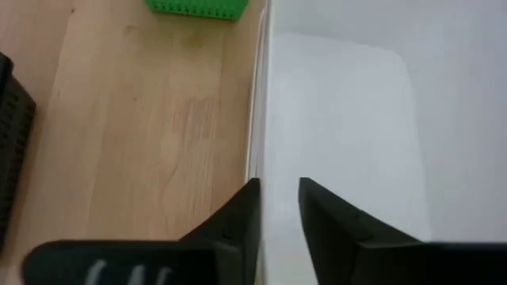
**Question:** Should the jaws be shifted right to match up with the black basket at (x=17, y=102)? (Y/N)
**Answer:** N

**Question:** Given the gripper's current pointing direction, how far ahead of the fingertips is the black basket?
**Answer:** Approx. 2.8 inches

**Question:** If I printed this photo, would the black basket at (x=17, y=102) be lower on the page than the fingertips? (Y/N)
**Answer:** N

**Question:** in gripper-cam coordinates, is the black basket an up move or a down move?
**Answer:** Up

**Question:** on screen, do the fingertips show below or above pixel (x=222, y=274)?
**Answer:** Above

